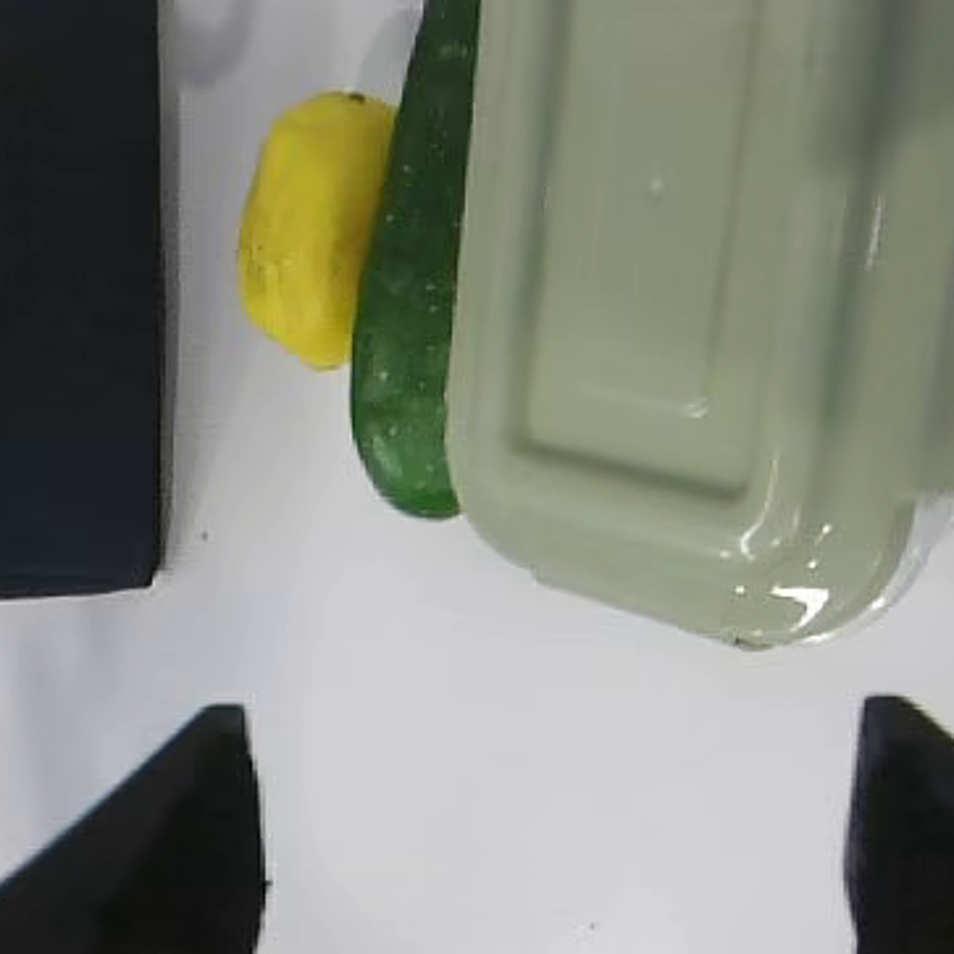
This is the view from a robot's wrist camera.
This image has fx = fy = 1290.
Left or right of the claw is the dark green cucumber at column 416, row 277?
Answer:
The dark green cucumber at column 416, row 277? left.
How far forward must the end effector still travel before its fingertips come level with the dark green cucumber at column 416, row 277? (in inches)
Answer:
7.3in in the pointing direction.
